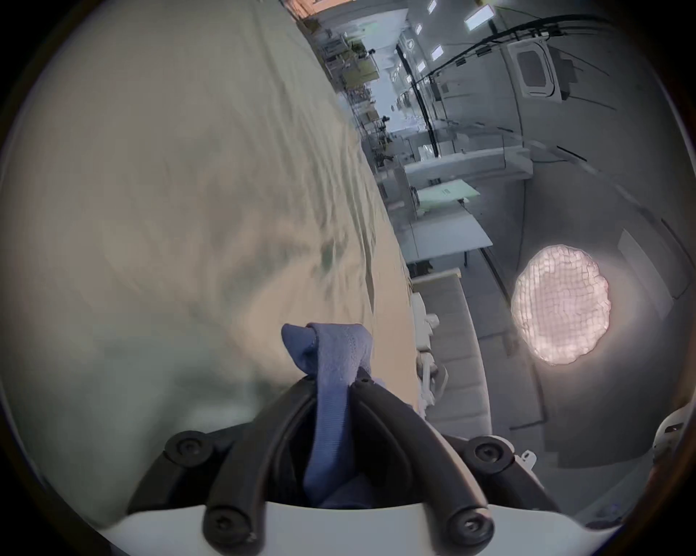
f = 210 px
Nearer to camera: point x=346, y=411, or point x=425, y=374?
Point x=346, y=411
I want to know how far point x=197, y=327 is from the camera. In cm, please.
Roughly 10.7 centimeters
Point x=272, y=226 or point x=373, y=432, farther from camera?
Point x=272, y=226
